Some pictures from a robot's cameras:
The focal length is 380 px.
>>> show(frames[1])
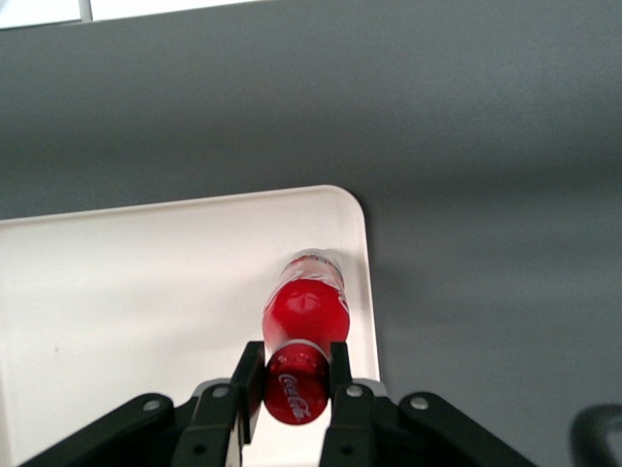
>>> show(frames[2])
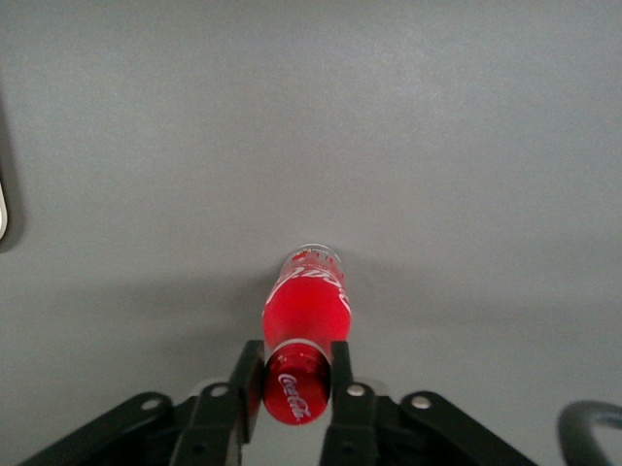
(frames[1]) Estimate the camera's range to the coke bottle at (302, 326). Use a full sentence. Measured from the camera, the coke bottle at (302, 326) is 7 in away.
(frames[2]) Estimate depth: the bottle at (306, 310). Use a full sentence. The estimated depth of the bottle at (306, 310) from the camera is 7 in.
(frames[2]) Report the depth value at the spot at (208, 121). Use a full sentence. The distance between the lens and the spot at (208, 121) is 12 in.
